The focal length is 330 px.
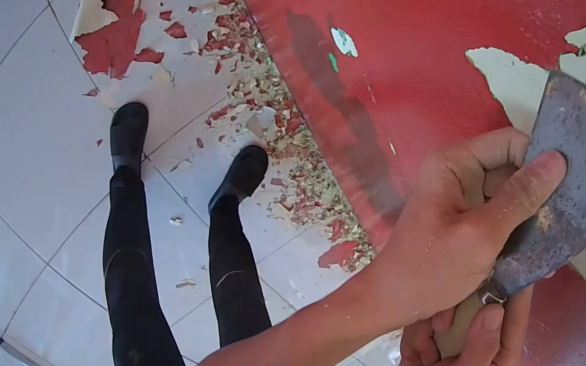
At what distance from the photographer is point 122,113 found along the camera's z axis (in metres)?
0.85

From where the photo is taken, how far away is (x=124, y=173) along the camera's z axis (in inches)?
33.79

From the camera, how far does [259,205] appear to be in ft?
3.76

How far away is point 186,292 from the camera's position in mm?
1200

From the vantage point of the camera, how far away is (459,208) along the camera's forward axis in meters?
0.14

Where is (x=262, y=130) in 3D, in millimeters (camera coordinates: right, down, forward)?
(-100, -163, 1010)

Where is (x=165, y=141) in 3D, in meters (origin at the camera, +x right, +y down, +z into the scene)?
(-0.398, -0.133, 0.941)

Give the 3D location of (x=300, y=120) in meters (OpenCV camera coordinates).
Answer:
(0.018, -0.197, 1.018)

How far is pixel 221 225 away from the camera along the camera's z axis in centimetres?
93.8

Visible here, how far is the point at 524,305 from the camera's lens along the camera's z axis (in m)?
0.13

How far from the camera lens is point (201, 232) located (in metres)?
1.10

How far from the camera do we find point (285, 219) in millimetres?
1213
